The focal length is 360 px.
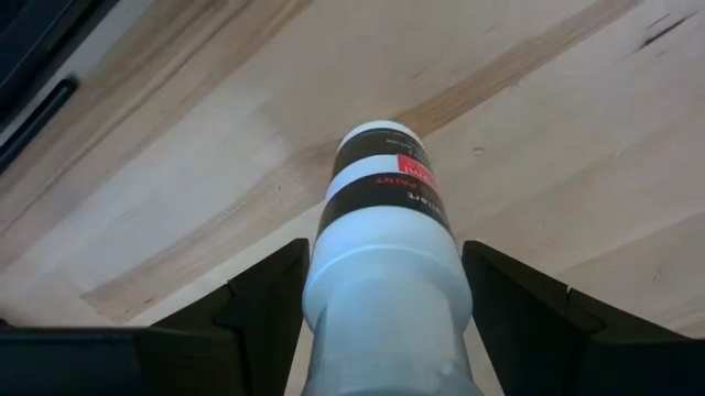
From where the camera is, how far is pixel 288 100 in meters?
0.125

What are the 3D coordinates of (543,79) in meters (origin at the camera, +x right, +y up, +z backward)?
(0.062, 0.040, -0.117)

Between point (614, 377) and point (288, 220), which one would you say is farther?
point (288, 220)

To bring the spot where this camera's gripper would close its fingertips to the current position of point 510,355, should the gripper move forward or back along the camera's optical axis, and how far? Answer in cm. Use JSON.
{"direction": "back", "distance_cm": 3.1}

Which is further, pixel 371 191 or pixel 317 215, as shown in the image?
pixel 317 215

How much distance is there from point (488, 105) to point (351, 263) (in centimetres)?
8.6

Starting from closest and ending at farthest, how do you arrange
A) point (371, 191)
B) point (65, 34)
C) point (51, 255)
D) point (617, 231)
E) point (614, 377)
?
1. point (614, 377)
2. point (371, 191)
3. point (65, 34)
4. point (617, 231)
5. point (51, 255)

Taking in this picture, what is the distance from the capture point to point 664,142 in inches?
4.93

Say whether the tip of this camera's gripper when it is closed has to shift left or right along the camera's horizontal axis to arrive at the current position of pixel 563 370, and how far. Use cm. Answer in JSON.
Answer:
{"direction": "right", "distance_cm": 2.7}

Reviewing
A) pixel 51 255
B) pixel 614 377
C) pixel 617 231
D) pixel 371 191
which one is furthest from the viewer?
pixel 51 255

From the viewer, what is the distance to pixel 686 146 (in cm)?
12.6

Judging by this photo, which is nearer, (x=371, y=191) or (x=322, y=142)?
(x=371, y=191)

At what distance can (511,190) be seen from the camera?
0.138 m

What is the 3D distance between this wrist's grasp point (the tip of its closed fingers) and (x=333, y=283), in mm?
46

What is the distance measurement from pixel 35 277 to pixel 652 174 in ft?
0.909

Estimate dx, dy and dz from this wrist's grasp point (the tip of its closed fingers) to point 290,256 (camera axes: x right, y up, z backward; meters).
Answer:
(-0.027, 0.005, 0.018)

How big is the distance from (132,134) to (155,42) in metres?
0.037

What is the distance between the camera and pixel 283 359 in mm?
81

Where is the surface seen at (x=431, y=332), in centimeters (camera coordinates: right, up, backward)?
(1.1, -2.0, -5.3)

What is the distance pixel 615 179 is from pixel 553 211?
2.4 centimetres

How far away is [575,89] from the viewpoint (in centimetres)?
11.8

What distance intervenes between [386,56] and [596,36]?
6.6cm

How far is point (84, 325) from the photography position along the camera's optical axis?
7.52 inches

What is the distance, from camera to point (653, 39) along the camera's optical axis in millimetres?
109

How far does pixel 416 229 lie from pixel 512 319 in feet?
0.104

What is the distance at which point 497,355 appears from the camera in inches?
3.33

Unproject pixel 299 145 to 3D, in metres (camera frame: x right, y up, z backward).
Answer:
(-0.021, 0.021, -0.133)
